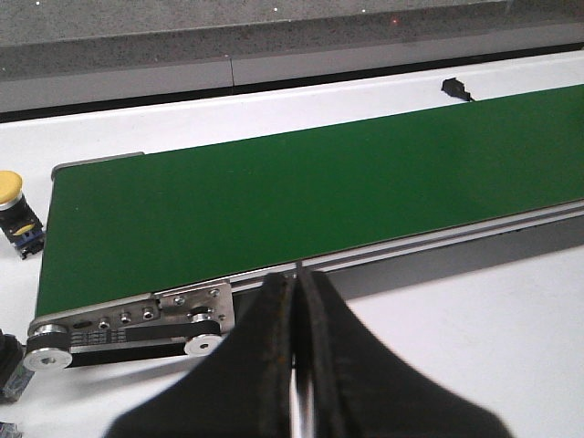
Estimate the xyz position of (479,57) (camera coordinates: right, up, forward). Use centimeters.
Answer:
(27.3, 20.6, 65.9)

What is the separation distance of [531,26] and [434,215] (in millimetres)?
445

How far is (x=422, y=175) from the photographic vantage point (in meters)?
0.39

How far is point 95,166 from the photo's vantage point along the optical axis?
15.49 inches

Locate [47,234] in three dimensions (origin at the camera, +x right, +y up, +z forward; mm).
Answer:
(-186, -27, 342)

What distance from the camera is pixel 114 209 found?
1.182ft

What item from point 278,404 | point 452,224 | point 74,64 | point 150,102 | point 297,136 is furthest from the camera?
point 150,102

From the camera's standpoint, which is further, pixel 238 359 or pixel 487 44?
pixel 487 44

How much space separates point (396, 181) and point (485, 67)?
0.37 metres

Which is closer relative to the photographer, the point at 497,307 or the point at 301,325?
the point at 301,325

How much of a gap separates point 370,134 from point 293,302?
1.106 feet

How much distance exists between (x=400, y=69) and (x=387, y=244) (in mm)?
377

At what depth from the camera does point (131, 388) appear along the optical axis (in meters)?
0.33

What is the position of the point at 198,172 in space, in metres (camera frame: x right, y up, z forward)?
(-0.082, 0.023, 0.391)

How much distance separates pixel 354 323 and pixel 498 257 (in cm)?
36.7

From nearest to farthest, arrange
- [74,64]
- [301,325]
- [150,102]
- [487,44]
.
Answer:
1. [301,325]
2. [74,64]
3. [150,102]
4. [487,44]

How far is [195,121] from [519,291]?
395mm

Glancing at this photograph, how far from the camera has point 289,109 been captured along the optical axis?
572mm

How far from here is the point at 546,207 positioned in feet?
1.19

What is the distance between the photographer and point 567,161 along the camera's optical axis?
15.75 inches

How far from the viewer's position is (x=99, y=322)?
0.30 metres

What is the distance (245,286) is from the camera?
1.074ft

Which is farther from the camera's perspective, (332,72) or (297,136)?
(332,72)
